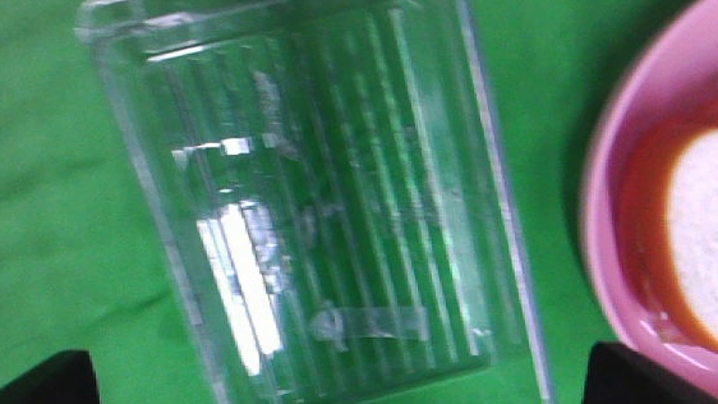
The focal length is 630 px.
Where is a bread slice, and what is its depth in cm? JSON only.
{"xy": [684, 217], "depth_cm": 24.6}
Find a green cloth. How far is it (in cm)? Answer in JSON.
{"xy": [49, 256], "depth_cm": 27.7}
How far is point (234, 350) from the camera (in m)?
0.29
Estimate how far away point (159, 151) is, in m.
0.27
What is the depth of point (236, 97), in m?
0.27
